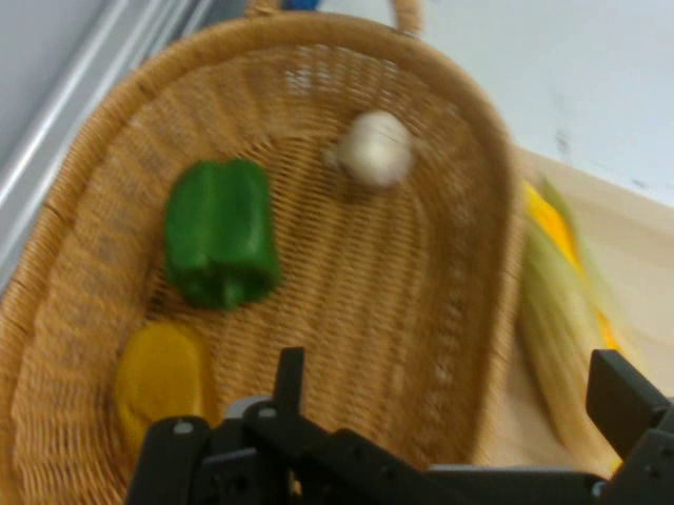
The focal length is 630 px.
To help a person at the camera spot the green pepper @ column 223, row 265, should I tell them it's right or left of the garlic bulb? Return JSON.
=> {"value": "left"}
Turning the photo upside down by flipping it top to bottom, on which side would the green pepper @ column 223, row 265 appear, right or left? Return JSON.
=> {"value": "left"}
